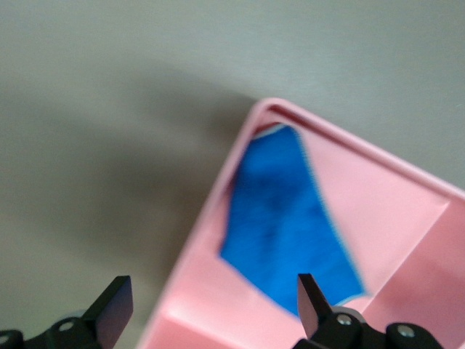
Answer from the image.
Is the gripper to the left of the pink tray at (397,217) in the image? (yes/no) yes
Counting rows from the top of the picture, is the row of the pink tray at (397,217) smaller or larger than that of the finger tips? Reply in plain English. The row number is smaller for the pink tray at (397,217).
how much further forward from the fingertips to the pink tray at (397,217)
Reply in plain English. Along the gripper's pointing direction, the pink tray at (397,217) lies ahead of the fingertips by 5 inches.
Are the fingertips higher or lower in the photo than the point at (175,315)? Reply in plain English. In the photo, the fingertips appear higher than the point at (175,315).
